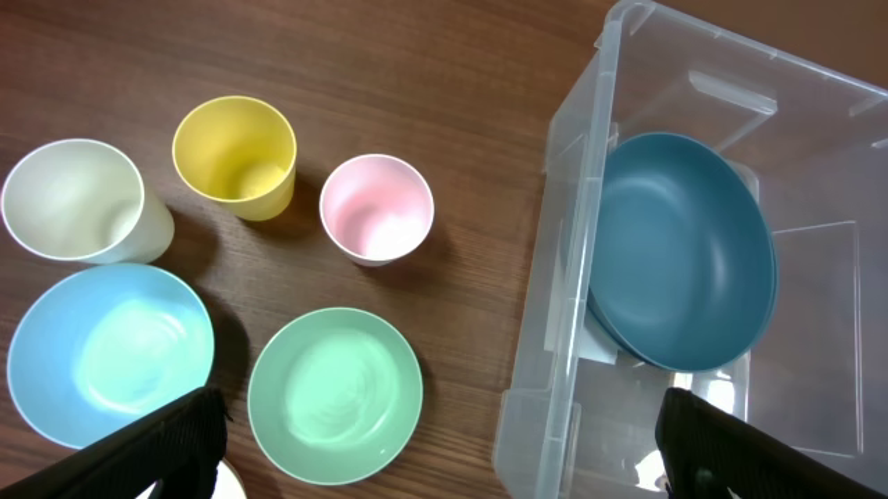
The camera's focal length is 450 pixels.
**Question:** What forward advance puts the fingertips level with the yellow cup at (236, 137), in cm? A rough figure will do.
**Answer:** 27

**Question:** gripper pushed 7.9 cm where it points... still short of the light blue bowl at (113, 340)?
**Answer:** yes

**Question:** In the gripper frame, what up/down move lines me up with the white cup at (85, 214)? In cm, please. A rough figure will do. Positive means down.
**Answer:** 5

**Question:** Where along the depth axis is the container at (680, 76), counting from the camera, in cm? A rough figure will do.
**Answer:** 38

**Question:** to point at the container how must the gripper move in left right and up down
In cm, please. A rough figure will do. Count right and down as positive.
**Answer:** [20, -4]

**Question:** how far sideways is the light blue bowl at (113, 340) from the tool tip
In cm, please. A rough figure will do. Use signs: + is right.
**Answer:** -24

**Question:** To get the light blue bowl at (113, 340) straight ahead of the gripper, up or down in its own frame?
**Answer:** down

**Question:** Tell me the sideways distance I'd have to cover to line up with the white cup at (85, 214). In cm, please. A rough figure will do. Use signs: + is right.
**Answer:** -26

